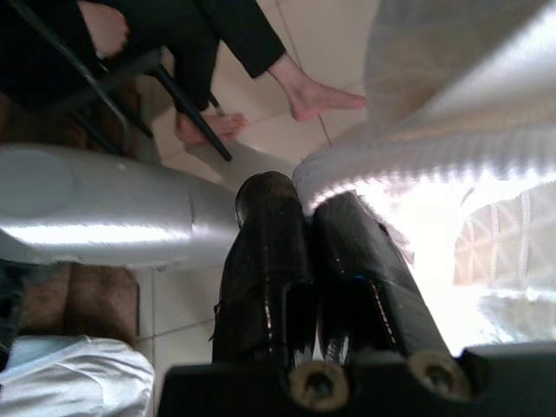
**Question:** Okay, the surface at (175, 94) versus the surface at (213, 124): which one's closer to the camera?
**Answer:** The surface at (175, 94)

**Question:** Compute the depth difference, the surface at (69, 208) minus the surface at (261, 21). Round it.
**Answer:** -51 centimetres

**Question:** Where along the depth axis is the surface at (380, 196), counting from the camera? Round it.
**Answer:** 8 centimetres

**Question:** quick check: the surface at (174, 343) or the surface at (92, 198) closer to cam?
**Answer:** The surface at (92, 198)

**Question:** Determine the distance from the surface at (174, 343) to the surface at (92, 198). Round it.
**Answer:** 71 centimetres

